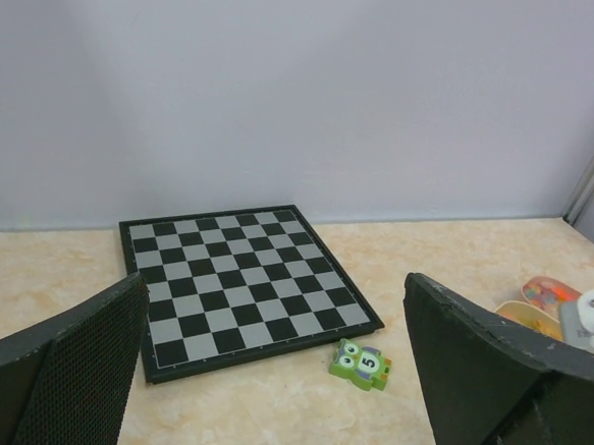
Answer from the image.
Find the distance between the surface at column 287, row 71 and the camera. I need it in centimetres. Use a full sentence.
The distance from the camera to the surface at column 287, row 71 is 68.2 centimetres.

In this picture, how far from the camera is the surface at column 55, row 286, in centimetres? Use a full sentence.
In this image, the depth of the surface at column 55, row 286 is roughly 59.9 centimetres.

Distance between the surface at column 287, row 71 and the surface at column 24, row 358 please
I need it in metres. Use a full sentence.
The real-world distance between the surface at column 287, row 71 and the surface at column 24, row 358 is approximately 0.660 metres.

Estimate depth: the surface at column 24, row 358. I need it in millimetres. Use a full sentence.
Looking through the camera, the surface at column 24, row 358 is about 75 millimetres away.

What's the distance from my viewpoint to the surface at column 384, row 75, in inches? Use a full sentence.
The depth of the surface at column 384, row 75 is 28.6 inches.

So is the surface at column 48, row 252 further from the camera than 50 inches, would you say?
No.

